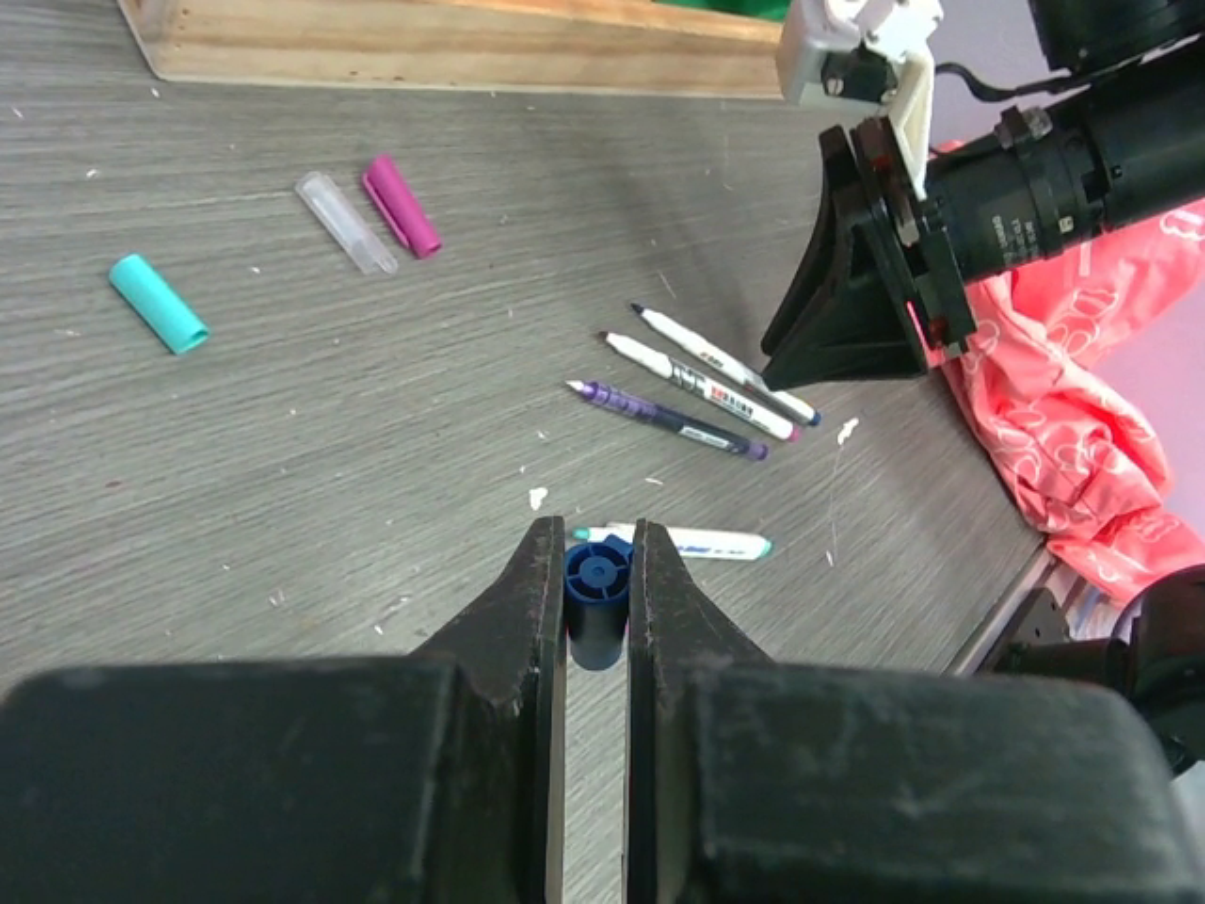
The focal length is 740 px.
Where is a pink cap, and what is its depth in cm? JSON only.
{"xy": [386, 187], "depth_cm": 29.0}
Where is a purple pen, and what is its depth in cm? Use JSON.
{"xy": [595, 394], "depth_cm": 32.5}
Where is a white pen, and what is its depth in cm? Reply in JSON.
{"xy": [663, 366], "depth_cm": 35.6}
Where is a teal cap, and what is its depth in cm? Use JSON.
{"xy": [147, 292], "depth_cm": 22.3}
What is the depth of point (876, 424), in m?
0.474
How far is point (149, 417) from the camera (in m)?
0.221
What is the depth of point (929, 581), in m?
0.453
